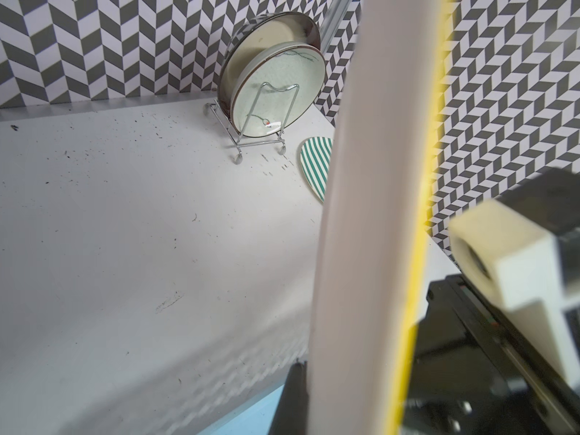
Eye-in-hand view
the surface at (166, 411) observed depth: 24.0 cm.
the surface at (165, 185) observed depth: 37.6 cm.
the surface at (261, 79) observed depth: 36.0 cm.
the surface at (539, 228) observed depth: 7.9 cm.
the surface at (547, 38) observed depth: 43.7 cm.
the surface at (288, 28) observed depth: 34.1 cm.
